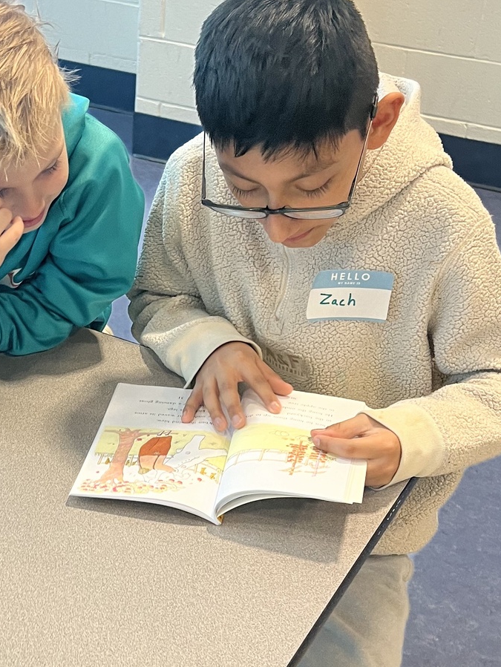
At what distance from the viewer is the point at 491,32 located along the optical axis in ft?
10.7

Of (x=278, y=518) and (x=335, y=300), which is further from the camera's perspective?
(x=335, y=300)

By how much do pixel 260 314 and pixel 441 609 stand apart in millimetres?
801

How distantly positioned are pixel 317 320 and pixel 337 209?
0.18 m

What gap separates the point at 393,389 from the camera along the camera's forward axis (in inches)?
47.6

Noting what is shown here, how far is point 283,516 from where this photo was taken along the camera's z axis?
0.95m

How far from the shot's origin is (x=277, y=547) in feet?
2.98

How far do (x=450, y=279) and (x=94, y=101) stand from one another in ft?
10.0

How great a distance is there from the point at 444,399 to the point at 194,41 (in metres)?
2.35

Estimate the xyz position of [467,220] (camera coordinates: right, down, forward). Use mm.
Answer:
(218, -113, 1109)

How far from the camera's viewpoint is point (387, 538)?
1215mm

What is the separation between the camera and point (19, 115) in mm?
952

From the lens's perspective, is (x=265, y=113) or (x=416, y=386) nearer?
(x=265, y=113)

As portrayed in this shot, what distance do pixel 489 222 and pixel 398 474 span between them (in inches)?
11.7

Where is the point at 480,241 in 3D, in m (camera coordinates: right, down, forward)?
(0.23, -0.09, 1.11)

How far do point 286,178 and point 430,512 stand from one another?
1.48ft

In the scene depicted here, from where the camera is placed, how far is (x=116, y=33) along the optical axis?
3.80m

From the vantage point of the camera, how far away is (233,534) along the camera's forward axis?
92 centimetres

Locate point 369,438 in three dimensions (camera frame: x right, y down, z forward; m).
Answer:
(0.11, 0.10, 1.00)

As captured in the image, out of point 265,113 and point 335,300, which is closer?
point 265,113

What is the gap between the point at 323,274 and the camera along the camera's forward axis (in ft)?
3.78
